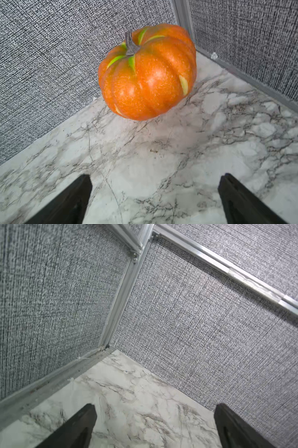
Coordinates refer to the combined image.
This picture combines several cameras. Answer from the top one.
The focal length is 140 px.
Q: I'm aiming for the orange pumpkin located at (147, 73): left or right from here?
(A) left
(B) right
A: (A) left
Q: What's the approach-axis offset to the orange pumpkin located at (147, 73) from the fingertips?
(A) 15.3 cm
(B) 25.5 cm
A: (A) 15.3 cm
